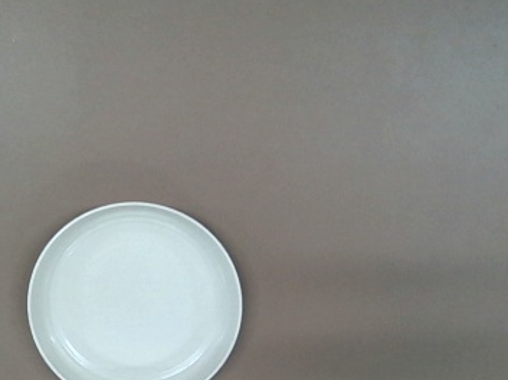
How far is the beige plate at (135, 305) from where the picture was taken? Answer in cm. 53.6 cm.
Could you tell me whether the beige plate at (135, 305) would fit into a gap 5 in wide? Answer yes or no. No.
